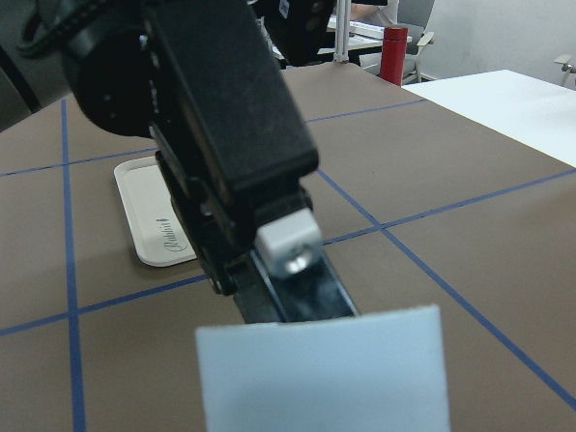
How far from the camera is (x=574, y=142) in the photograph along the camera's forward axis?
1079 mm

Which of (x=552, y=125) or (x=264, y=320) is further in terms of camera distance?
(x=552, y=125)

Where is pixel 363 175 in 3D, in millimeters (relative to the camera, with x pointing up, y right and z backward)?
(69, 128, -753)

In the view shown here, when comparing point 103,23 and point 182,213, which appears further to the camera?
point 182,213

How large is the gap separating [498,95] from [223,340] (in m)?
1.483

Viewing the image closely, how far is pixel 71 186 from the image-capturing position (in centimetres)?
73.6

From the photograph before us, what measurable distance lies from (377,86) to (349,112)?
0.215 m

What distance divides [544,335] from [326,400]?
42.2 centimetres

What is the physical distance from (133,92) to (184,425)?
30.0cm

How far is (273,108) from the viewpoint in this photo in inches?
5.77

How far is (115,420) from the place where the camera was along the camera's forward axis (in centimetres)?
38.5

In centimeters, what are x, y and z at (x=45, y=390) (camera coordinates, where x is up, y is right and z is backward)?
(-16.1, -22.2, -41.1)

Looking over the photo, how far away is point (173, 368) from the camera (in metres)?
0.430

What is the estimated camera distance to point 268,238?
0.478 feet

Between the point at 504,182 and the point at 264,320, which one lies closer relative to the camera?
the point at 264,320

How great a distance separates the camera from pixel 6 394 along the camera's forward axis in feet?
1.339

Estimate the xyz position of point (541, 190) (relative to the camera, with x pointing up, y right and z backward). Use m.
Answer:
(0.039, 0.398, -0.700)

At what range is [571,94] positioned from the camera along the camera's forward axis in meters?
1.394

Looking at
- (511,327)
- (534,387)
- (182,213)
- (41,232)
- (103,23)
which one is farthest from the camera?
(41,232)

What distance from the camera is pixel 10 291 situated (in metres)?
0.525

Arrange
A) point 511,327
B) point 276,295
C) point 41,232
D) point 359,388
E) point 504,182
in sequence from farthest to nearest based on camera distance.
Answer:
1. point 504,182
2. point 41,232
3. point 511,327
4. point 276,295
5. point 359,388

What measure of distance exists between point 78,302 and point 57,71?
324 mm

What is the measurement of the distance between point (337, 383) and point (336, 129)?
83.4 cm
